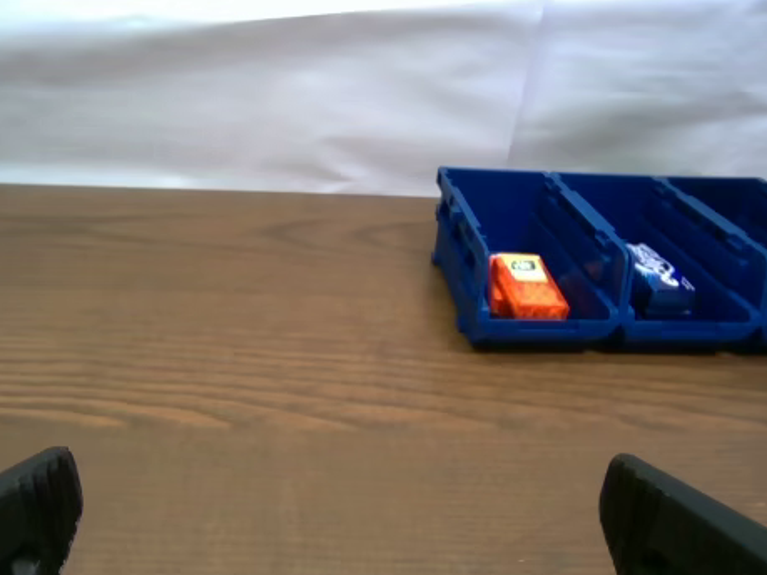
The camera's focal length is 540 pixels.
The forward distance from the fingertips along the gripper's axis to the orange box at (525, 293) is 10.6 inches.
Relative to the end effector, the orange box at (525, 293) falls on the right.
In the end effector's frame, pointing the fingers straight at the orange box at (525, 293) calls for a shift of 4.7 inches to the right and 3.8 inches down.
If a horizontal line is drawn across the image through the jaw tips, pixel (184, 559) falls below it.
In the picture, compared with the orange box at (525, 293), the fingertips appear lower.
